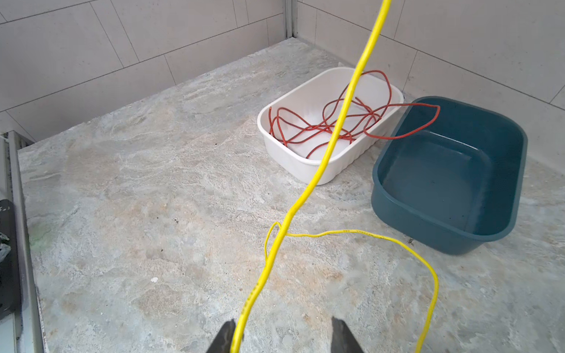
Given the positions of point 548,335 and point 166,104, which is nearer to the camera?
point 548,335

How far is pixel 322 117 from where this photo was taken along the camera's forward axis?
0.504 meters

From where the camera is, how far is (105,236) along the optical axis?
36.4cm

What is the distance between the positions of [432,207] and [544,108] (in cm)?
24.9

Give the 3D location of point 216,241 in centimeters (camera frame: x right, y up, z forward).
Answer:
(-9.5, -8.8, 35.0)

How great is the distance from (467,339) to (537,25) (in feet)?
1.408

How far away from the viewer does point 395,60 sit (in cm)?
57.7

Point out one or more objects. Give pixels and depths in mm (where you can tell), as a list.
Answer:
- yellow wire [254, 292]
- table [135, 223]: 376 mm
- blue tub [440, 235]: 289 mm

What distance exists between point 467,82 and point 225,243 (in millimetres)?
517

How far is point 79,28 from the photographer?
1.703 ft

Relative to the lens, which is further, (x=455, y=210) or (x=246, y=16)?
(x=246, y=16)

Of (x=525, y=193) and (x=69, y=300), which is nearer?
(x=69, y=300)

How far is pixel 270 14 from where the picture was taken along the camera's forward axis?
2.452ft

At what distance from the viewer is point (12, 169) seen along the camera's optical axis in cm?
46.0

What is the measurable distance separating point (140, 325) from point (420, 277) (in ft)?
1.144

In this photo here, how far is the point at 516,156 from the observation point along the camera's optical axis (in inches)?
13.65

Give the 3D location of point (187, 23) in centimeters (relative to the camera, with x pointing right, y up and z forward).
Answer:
(-23.2, 34.6, 63.3)

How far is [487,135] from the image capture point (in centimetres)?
40.8
